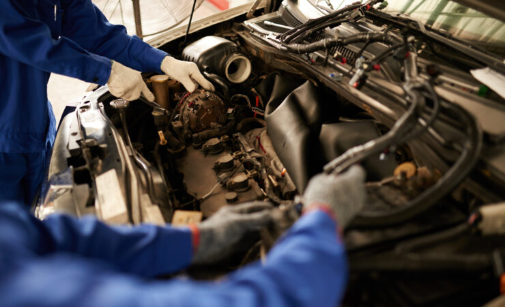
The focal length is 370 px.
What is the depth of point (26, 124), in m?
1.110
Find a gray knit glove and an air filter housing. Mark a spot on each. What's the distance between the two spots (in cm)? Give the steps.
Gray knit glove: at (229, 229), depth ~ 62.9 cm
Air filter housing: at (219, 58), depth ~ 127.4 cm
Difference across the image ~ 46.4 cm
Depth difference = 127.4 - 62.9 = 64.5 cm
Straight-line distance = sqrt(difference across the image**2 + depth difference**2) = sqrt(46.4**2 + 64.5**2) = 79.5 cm
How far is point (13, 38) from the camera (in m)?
0.947
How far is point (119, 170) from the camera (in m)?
0.885
